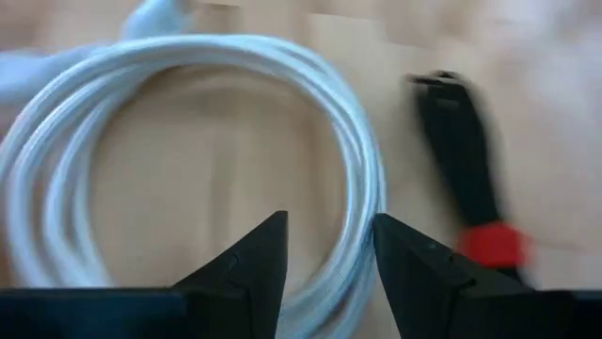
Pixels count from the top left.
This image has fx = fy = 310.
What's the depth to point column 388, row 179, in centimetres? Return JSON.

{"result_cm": 14.1}

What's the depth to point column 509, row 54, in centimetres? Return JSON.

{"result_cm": 19.8}

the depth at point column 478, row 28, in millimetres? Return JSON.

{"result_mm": 204}

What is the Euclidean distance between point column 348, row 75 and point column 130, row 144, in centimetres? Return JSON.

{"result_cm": 11.2}

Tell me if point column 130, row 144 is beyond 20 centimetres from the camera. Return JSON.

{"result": false}

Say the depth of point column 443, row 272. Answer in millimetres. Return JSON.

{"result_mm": 64}

